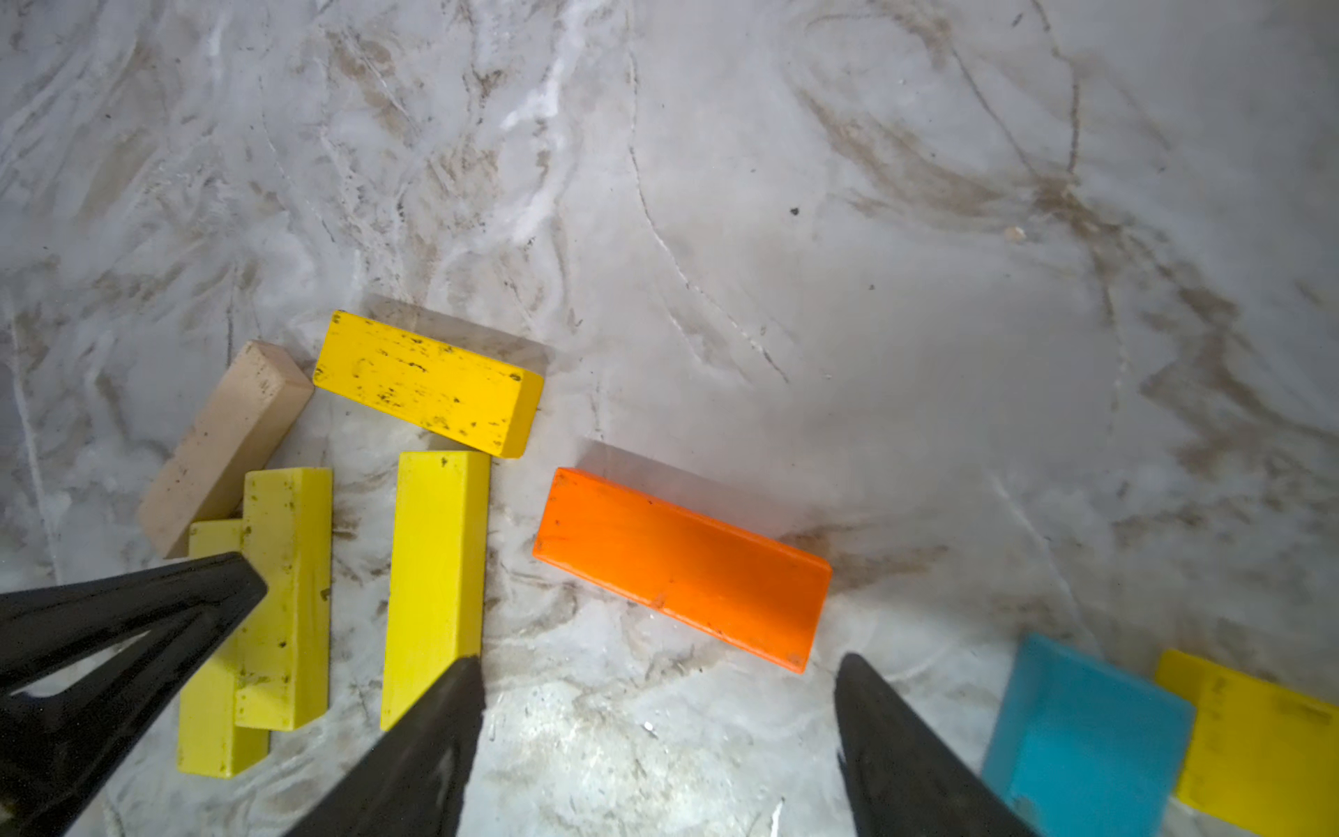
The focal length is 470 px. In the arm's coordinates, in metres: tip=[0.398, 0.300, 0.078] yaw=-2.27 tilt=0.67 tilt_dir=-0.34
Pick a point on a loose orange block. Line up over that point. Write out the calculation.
Loose orange block: at (682, 565)
Going straight down, the gripper lands at: (703, 626)
Gap right in the image ≈ -0.006 m
Gap up in the image ≈ 0.016 m
Image right, in the arm's axes = (cos(yaw), sin(yaw)) = (cos(-2.27), sin(-2.27)) = (-0.644, -0.765)
Image up, in the arm's axes = (-sin(yaw), cos(yaw)) = (0.765, -0.644)
Move = gap right · image right + gap up · image up = -0.006 · (-0.644, -0.765) + 0.016 · (0.765, -0.644) = (0.016, -0.006) m
Target = tip + move = (0.398, 0.300) + (0.016, -0.006) = (0.414, 0.294) m
Length of the move = √(0.016² + (-0.006)²) = 0.017 m
Lined up before the move (within 0.02 m)? 0.017 < 0.02, so yes
